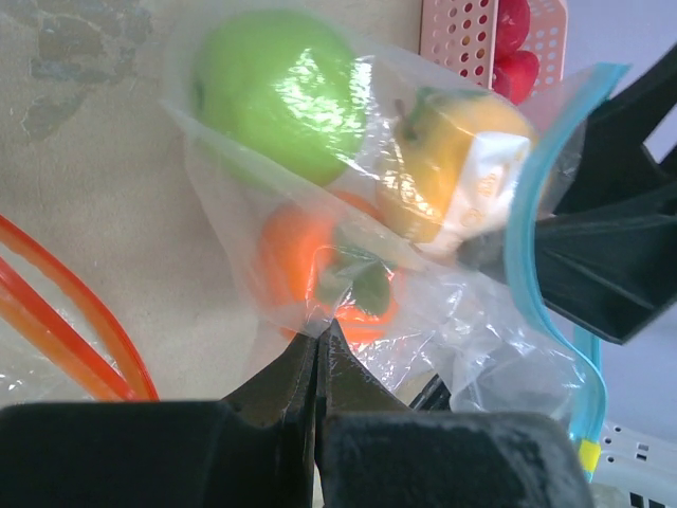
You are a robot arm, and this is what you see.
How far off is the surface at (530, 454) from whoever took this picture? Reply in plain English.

Looks like 30 millimeters.

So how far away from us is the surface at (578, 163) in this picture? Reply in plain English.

Somewhere near 219 millimeters.

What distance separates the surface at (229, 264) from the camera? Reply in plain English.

About 281 millimeters from the camera.

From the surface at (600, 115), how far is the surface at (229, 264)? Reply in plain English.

Close to 234 millimeters.

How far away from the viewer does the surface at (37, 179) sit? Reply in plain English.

Around 197 millimeters.

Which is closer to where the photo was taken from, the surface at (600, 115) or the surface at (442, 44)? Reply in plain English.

The surface at (600, 115) is the nearer one.

